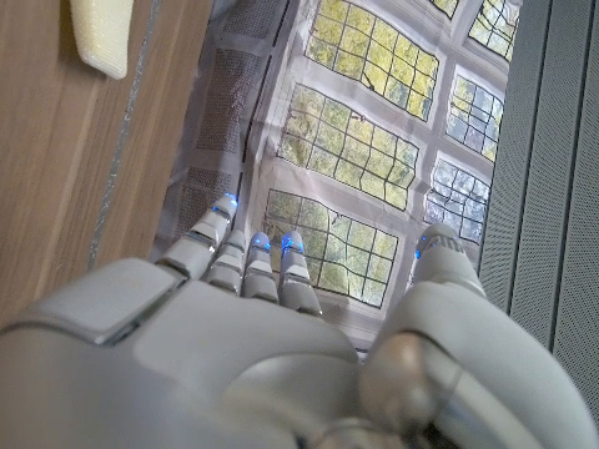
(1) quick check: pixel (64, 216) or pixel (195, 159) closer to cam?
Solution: Pixel (64, 216), I think.
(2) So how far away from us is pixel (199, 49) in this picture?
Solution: 23.7 in.
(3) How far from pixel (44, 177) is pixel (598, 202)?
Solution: ~66.6 in
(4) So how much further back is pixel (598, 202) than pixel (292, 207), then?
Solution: Something like 22.9 in.
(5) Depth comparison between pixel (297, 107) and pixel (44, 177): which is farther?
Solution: Pixel (297, 107) is the more distant one.
